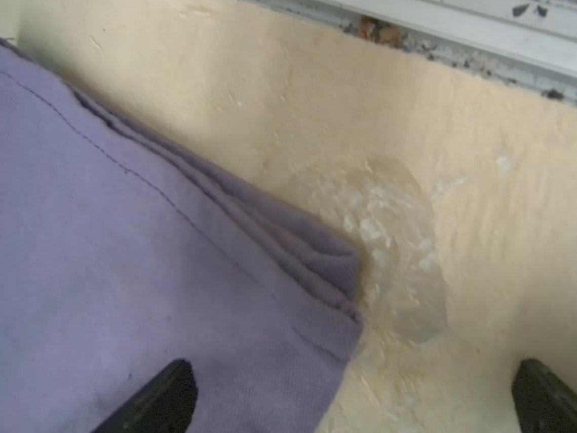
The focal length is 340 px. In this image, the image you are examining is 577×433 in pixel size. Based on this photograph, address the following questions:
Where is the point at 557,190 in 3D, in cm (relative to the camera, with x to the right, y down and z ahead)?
(7.3, -0.6, 8.1)

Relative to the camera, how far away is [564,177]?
8.0 cm

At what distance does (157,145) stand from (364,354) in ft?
0.371

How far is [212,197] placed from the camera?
5.45 inches

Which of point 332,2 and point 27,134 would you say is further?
point 27,134

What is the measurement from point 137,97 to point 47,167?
5.9 cm

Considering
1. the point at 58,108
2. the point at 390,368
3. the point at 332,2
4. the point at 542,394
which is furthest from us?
the point at 58,108

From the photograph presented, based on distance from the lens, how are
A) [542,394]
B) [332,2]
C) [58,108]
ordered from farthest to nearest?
[58,108] > [332,2] > [542,394]

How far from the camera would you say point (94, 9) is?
0.176m

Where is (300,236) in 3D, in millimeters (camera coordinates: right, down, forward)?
(5, 6, 124)

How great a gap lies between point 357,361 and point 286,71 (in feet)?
0.323

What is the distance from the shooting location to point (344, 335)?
11.5cm

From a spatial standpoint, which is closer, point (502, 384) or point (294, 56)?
point (502, 384)

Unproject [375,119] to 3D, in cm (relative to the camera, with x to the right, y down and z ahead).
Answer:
(2.9, -3.0, 10.7)

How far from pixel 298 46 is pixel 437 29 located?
0.051 m

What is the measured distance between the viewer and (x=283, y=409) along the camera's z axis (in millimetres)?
131

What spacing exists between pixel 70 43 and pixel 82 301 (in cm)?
11.6

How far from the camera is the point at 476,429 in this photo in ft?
0.323

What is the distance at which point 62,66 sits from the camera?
0.625ft

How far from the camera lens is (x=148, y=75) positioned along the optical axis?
160 mm

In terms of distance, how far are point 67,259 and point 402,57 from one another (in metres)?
0.169

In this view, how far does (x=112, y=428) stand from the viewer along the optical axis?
0.267 ft
